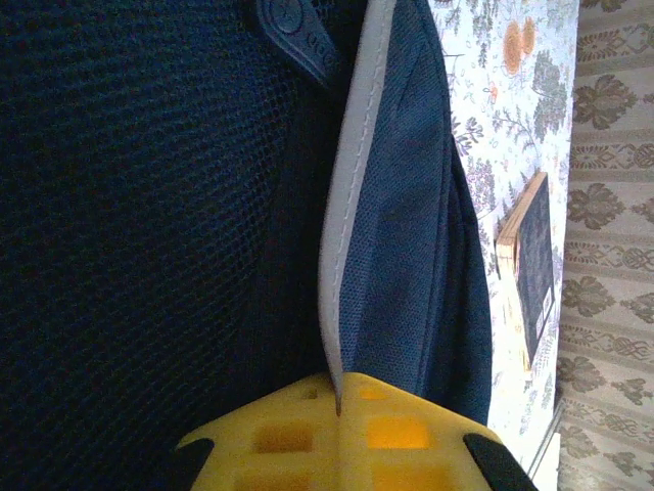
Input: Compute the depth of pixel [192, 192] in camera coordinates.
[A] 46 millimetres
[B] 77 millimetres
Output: [B]
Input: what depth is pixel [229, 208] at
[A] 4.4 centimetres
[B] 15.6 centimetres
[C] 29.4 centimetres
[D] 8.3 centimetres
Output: [D]
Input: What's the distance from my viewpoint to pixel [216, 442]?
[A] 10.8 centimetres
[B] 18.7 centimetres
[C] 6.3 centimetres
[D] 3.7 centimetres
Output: [C]
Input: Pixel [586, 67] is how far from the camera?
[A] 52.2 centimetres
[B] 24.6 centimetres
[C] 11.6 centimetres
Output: [A]
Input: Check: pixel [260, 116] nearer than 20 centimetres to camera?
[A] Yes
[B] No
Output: [A]
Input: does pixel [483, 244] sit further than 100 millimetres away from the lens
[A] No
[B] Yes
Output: [B]
